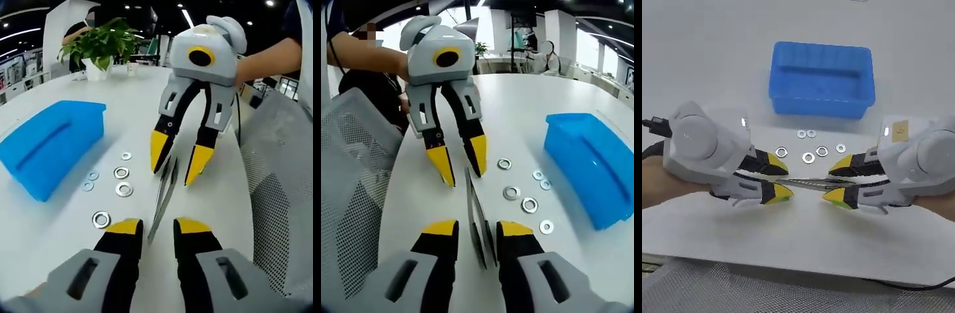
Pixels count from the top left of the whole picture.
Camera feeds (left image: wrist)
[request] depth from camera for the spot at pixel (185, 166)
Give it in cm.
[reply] 19.1cm
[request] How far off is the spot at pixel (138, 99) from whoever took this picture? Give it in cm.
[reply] 37.7cm
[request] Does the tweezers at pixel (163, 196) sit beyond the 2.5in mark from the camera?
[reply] yes
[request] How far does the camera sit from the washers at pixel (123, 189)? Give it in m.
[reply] 0.150m
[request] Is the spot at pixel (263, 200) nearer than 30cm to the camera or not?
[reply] yes
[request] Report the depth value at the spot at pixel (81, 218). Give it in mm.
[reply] 115mm
